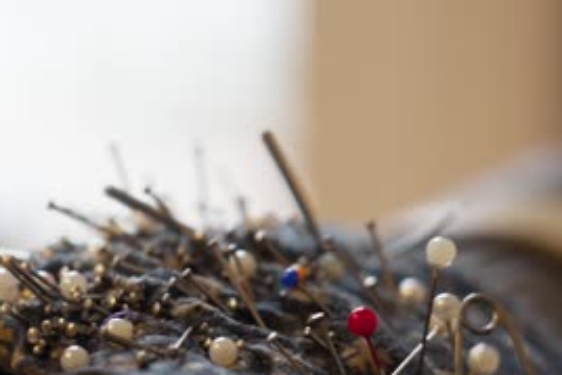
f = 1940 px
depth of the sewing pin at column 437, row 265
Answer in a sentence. Relative to the camera, the sewing pin at column 437, row 265 sits at a depth of 0.288 m.
